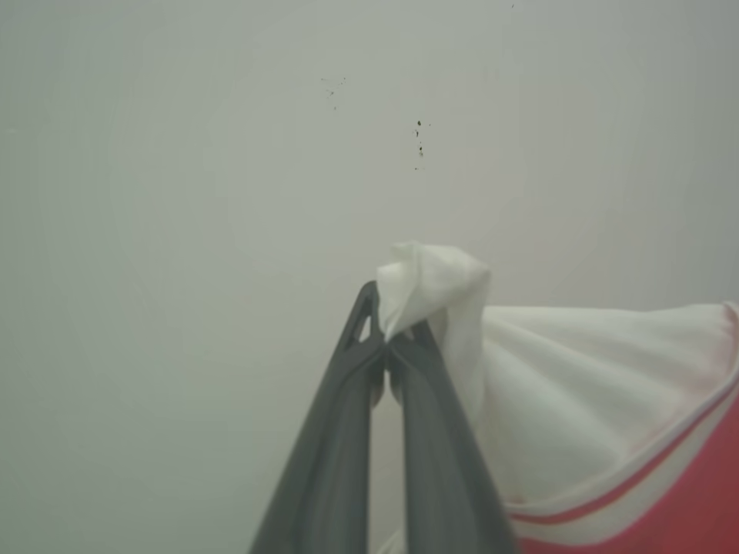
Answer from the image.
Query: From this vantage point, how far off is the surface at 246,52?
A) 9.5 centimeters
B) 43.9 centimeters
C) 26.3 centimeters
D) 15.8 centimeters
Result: B
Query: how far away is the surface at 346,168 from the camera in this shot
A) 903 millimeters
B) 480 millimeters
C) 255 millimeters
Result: B
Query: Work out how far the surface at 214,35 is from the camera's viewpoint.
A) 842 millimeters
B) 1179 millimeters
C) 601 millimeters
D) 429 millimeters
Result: D
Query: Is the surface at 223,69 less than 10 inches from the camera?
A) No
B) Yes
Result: A
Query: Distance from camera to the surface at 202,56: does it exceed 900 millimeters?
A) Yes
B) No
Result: B
